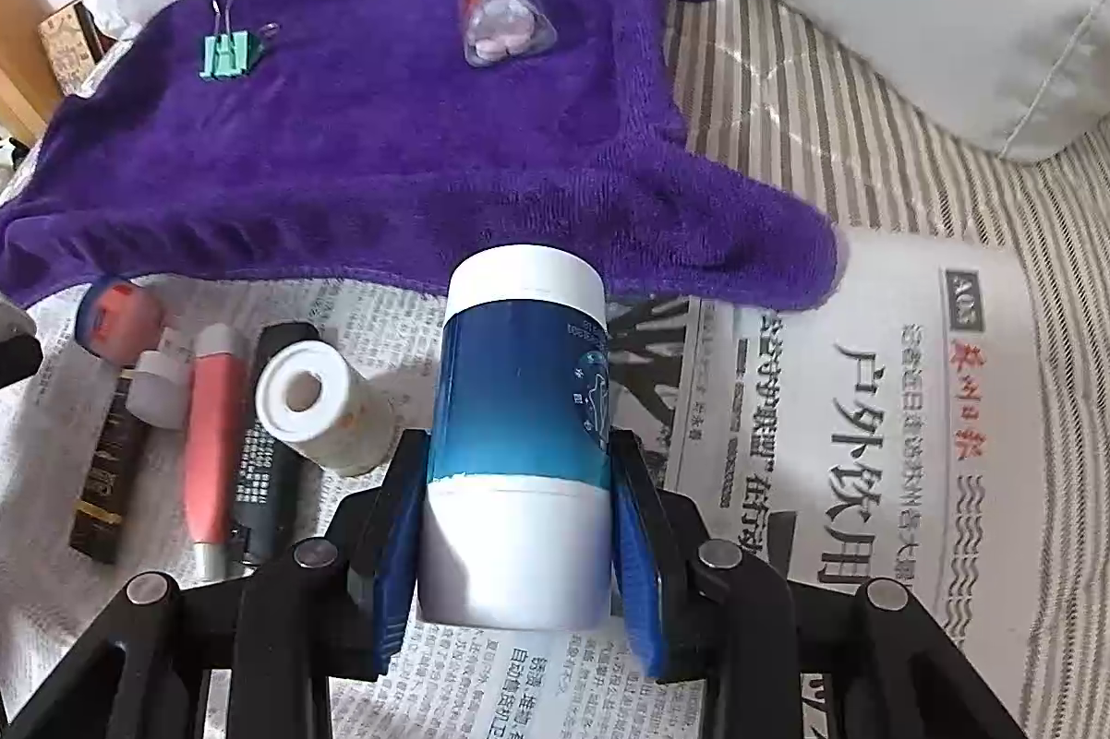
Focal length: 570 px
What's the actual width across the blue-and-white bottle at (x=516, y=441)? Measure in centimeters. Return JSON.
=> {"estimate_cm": 3.2}
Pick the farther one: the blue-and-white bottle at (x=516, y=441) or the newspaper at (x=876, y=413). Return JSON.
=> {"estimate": "newspaper"}
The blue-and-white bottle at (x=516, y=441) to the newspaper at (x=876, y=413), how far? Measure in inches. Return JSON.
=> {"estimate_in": 4.1}
